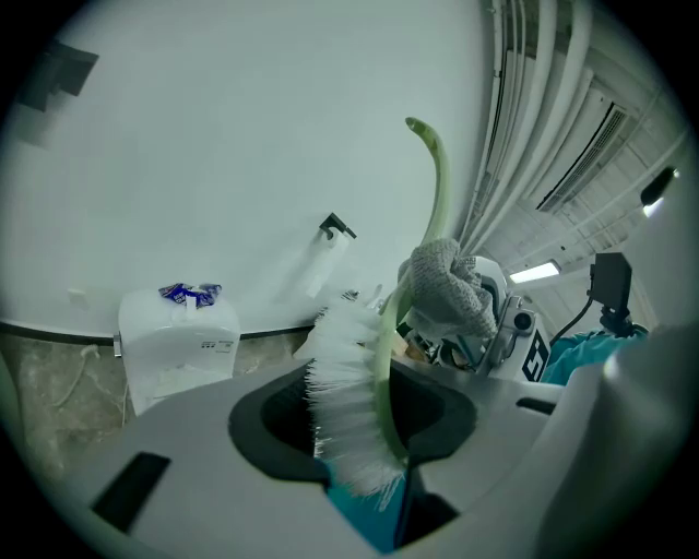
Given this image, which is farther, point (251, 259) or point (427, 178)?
point (427, 178)

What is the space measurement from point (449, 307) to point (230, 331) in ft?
1.95

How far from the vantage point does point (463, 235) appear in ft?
9.06

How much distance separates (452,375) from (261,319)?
123.5 centimetres

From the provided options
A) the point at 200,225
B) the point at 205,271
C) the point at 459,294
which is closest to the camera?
the point at 459,294

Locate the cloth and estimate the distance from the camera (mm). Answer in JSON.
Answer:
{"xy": [446, 287], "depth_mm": 71}

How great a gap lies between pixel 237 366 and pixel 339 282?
3.274 feet

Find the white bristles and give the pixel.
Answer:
(347, 406)

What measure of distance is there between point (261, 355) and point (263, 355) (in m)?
0.02

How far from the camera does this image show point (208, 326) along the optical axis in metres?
0.38

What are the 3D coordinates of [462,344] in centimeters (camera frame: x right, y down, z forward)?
(9.2, 5.4, 11.4)

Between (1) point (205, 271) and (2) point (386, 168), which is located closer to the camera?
(1) point (205, 271)

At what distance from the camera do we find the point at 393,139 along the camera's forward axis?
24.60 inches

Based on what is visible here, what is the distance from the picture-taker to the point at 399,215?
3.837 ft

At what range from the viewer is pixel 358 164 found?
644 millimetres

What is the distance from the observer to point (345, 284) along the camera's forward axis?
1.50 m

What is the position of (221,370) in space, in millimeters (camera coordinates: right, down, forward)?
(-499, 360, 495)

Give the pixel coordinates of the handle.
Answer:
[437, 197]

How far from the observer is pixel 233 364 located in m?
0.53

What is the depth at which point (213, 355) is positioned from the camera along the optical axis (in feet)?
1.46
